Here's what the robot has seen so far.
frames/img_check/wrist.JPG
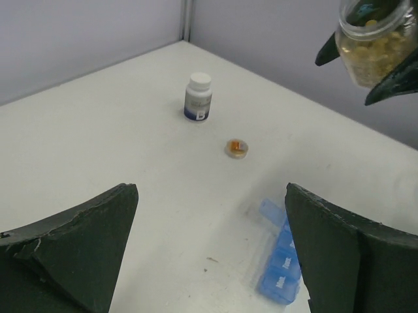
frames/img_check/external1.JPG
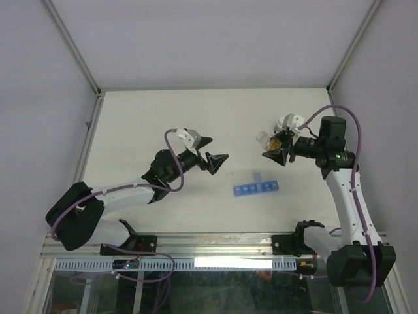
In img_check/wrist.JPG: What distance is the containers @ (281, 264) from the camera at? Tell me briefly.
Maybe 311mm.
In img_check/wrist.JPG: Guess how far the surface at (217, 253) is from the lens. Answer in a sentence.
The depth is 333mm.
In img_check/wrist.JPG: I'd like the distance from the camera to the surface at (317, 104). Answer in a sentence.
The depth is 628mm.
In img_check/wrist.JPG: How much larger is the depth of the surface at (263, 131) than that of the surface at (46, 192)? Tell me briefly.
Around 166mm deeper.
